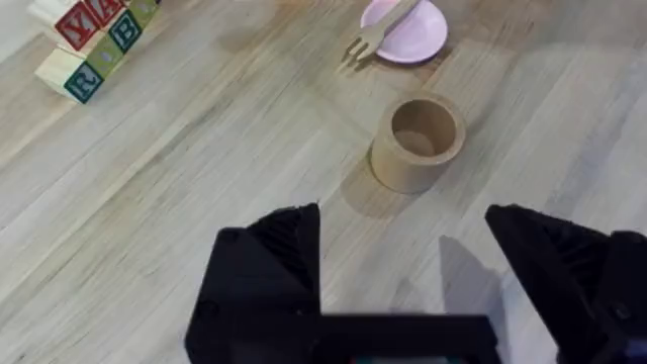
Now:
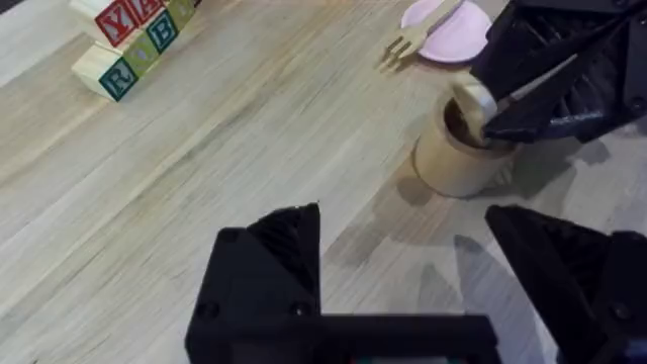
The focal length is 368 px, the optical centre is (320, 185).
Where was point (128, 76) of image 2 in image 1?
[93, 78]
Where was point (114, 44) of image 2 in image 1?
[77, 48]
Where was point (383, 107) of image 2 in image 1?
[343, 107]
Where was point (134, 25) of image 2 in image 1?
[96, 28]
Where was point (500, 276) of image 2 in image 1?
[443, 265]
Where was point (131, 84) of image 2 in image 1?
[97, 86]
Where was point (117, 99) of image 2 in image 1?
[84, 102]
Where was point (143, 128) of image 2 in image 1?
[111, 131]
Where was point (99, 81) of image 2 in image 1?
[64, 86]
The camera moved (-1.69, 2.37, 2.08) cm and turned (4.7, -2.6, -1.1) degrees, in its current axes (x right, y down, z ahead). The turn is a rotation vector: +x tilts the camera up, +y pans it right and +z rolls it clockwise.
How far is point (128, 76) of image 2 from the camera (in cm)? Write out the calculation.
Match in image 1: (93, 78)
Lens distortion: small
With the camera's turn undone = (93, 78) rotated by (-4.7, 2.6, 1.1) degrees = (121, 108)
Disparity in y = 108 - 76 = 32 px
Pixels from centre = 108 - 185 = -77 px
Depth = (focal length · move down - pixels from centre · move ahead) / disparity = (368 · 2.37 - (-77) · 2.08) / 32 = (872.16 - (-160.16)) / 32 = 1032.32 / 32 = 32.3 cm
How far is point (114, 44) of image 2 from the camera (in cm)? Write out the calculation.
Match in image 1: (77, 48)
Lens distortion: small
With the camera's turn undone = (77, 48) rotated by (-4.7, 2.6, 1.1) degrees = (108, 80)
Disparity in y = 80 - 44 = 36 px
Pixels from centre = 80 - 185 = -105 px
Depth = (focal length · move down - pixels from centre · move ahead) / disparity = (368 · 2.37 - (-105) · 2.08) / 36 = (872.16 - (-218.4)) / 36 = 1090.56 / 36 = 30.3 cm
